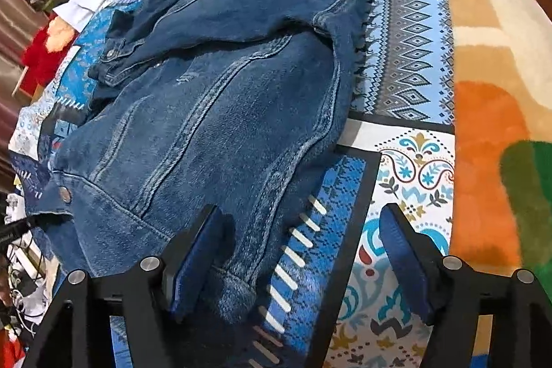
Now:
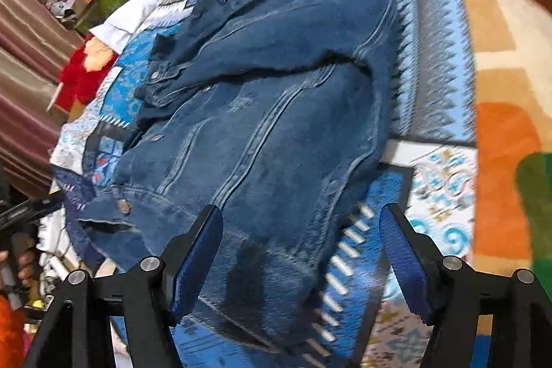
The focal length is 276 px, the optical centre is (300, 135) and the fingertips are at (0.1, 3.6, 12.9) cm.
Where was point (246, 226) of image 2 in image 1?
[176, 224]
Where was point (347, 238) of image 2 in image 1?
[295, 241]
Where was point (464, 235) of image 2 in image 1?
[442, 237]
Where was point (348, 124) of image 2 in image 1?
[302, 100]
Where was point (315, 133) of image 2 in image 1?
[262, 110]
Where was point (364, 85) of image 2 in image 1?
[324, 56]
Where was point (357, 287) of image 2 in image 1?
[304, 305]
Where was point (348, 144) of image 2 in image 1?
[299, 122]
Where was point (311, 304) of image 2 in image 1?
[249, 320]
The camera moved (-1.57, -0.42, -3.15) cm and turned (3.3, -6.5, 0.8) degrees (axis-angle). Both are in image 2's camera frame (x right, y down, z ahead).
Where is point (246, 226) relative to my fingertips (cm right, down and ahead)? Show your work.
Match in image 1: (176, 224)
Lens distortion: too large to triangulate
Depth ≈ 14.6 cm
Right of the camera ≈ -3.0 cm
Down from the camera ≈ 5.1 cm
From the fingertips = (right, down, depth) − fingertips = (-3.0, 5.1, 14.6) − (0.1, 3.6, 12.9) = (-3.1, 1.5, 1.7) cm
Would the fingertips close on that exact spot? no
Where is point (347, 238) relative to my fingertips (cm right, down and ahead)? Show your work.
Match in image 1: (295, 241)
Lens distortion: too large to triangulate
Depth ≈ 14.6 cm
Right of the camera ≈ 2.7 cm
Down from the camera ≈ 5.8 cm
From the fingertips = (right, down, depth) − fingertips = (2.7, 5.8, 14.6) − (0.1, 3.6, 12.9) = (2.6, 2.2, 1.7) cm
Would the fingertips close on that exact spot? no
